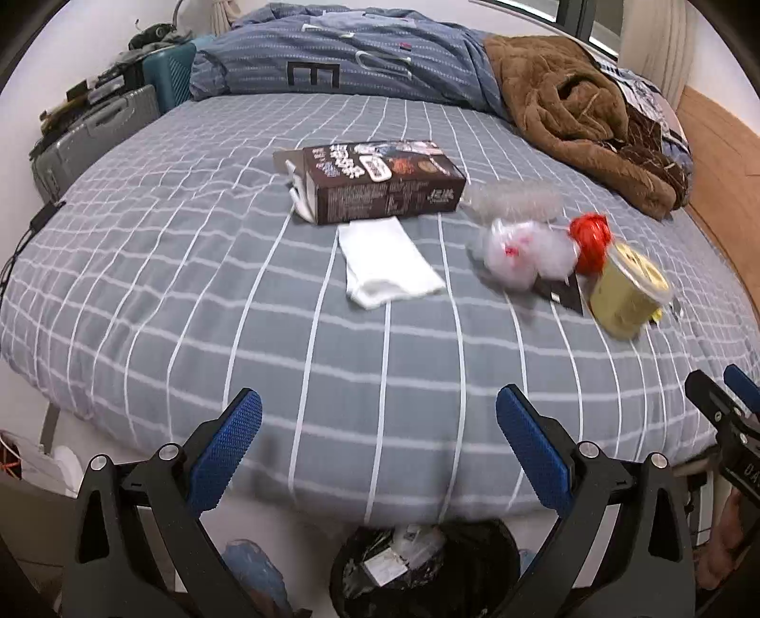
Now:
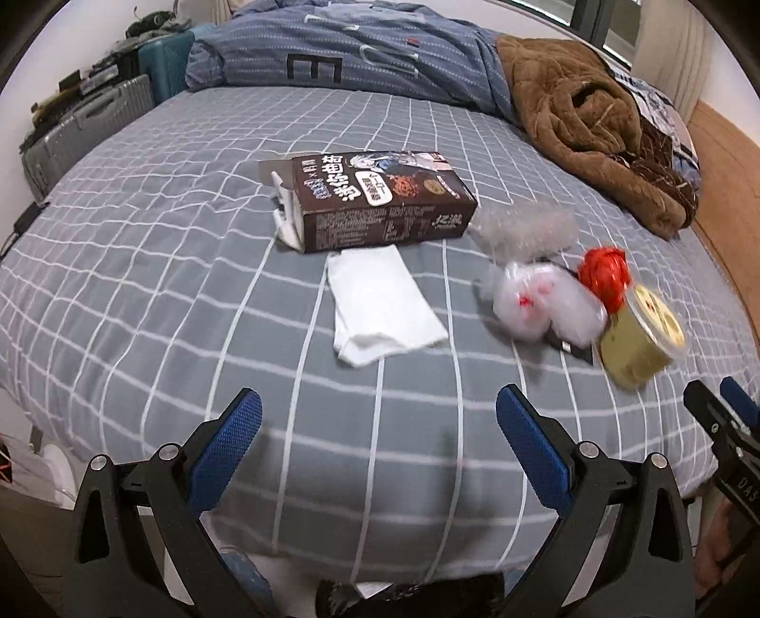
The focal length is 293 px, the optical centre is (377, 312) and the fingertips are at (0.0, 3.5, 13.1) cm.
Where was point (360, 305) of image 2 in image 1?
[368, 263]
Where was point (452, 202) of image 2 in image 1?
[444, 178]
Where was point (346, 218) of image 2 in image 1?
[353, 193]
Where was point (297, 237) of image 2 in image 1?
[311, 212]
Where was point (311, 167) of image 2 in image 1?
[321, 154]
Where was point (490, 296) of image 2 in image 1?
[481, 254]
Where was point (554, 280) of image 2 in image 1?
[535, 231]
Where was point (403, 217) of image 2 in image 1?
[402, 191]
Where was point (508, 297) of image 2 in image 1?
[495, 247]
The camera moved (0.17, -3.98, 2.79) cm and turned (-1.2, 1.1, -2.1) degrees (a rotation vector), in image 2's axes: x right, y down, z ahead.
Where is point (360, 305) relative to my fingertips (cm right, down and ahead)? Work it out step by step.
Match in image 1: (368, 263)
Lens distortion: small
Corrected for the turn = (368, 263) rotated by (1.2, -1.1, 2.1) degrees = (364, 256)
Disparity in y = 256 - 305 = -49 px
Pixels from centre = 256 - 312 = -56 px
Depth = (focal length * move down - pixels from centre * move ahead) / disparity = (293 * (-3.98) - (-56) * 2.79) / (-49) = (-1166.14 - (-156.24)) / (-49) = -1009.9 / (-49) = 20.6 cm
Right of the camera = (x - centre x) * depth / focal length = (360 - 377) * 20.6 / 293 = -1.2 cm
Down from the camera = (y - centre y) * depth / focal length = (305 - 312) * 20.6 / 293 = -0.5 cm
Offset = (right, down, depth) - fingertips = (-1.2, -0.5, 20.6) - (0.0, 3.5, 13.1) = (-1.2, -4.0, 7.5) cm
Between the fingers? no
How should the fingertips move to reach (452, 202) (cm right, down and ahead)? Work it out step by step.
Match in image 1: (444, 178)
Lens distortion: too large to triangulate
Depth ≈ 22.3 cm
Right of the camera ≈ 6.2 cm
Down from the camera ≈ -9.0 cm
Offset = (right, down, depth) - fingertips = (6.2, -9.0, 22.3) - (0.0, 3.5, 13.1) = (6.2, -12.5, 9.2) cm
Between the fingers? no
